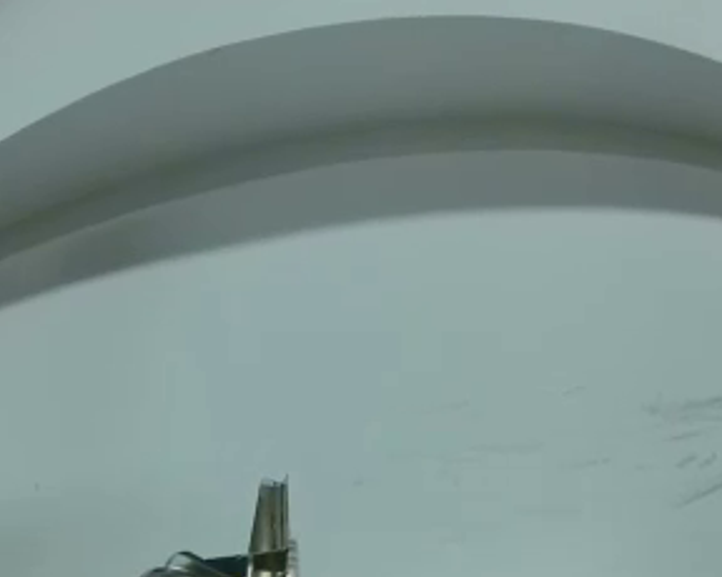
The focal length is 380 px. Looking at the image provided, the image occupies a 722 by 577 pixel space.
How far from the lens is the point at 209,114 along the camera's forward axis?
47.7cm

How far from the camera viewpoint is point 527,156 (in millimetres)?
542

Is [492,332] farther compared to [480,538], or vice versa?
[492,332]

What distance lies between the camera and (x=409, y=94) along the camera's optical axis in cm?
51.3

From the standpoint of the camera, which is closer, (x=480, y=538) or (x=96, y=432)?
(x=480, y=538)

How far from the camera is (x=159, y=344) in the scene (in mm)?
431

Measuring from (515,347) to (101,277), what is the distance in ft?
1.817

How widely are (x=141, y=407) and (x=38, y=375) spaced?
0.642 feet

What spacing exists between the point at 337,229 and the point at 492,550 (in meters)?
0.418

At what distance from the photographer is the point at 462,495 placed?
0.360 meters

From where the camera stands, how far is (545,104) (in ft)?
1.776

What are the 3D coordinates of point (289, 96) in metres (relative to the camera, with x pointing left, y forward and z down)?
(0.083, 0.485, -0.249)

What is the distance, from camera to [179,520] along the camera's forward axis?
1.117ft

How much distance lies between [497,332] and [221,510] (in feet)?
1.239

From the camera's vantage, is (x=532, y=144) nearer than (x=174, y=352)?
No

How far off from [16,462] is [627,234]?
0.918m

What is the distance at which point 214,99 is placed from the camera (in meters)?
0.459

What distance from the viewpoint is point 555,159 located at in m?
0.543

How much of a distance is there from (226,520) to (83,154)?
1.756ft

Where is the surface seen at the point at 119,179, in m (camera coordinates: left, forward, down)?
(0.359, 0.528, -0.189)

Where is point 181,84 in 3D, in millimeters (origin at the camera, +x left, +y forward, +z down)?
(202, 426, -258)
